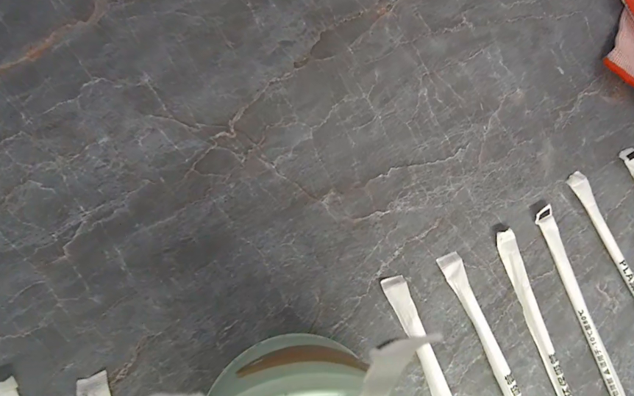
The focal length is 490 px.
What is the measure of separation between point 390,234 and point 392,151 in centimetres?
5.0

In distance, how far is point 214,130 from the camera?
0.310 metres

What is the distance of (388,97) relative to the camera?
322 mm

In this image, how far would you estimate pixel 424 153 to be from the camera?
1.046 feet

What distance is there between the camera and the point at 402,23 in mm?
331

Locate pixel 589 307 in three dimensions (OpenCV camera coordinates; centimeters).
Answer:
(18.9, 7.1, 31.1)

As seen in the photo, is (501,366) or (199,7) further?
(199,7)

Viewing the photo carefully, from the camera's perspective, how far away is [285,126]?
314 millimetres

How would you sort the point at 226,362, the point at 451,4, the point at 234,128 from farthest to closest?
the point at 451,4 > the point at 234,128 > the point at 226,362

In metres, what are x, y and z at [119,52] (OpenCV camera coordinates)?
(-0.107, -0.076, 0.312)

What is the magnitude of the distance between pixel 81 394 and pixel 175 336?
5.1 centimetres

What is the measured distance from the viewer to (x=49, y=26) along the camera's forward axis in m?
0.311

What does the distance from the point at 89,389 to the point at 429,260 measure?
0.653 ft

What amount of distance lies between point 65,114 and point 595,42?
0.348 metres

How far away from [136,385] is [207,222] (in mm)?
90

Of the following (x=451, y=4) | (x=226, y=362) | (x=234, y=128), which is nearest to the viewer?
(x=226, y=362)

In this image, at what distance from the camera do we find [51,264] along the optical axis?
292mm

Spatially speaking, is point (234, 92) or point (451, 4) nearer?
point (234, 92)

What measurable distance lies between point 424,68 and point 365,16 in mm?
49

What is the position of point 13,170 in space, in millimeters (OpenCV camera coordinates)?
(-156, -12, 298)

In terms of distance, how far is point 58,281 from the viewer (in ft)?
0.953

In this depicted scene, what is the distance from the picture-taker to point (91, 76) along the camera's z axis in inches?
12.15

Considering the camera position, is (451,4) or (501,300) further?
(451,4)
